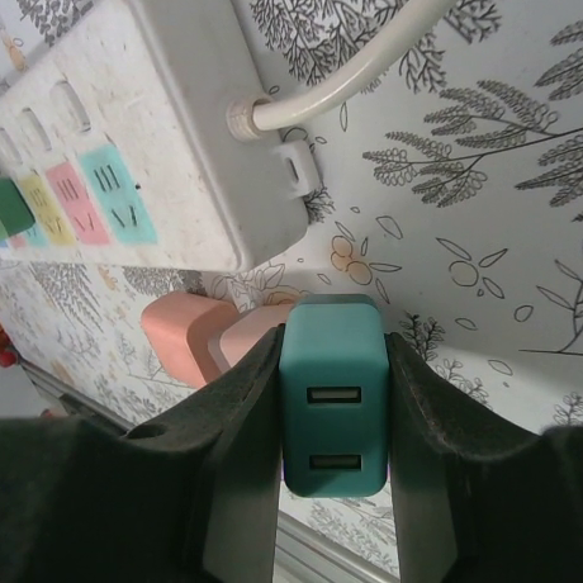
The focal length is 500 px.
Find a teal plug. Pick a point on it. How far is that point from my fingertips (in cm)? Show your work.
Where the fingertips would meet: at (336, 341), depth ≈ 14.9 cm
Teal plug: at (331, 412), depth ≈ 11.6 cm
Forward = object depth − fingertip depth = 11.6 − 14.9 = -3.3 cm
Right of the fingertips ≈ -0.1 cm
Down from the fingertips ≈ 1.2 cm
Distance = √(forward² + right² + down²) = √((-3.3)² + (-0.1)² + 1.2²) = 3.5 cm
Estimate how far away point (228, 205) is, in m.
0.134
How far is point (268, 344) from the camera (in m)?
0.127
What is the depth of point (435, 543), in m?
0.068
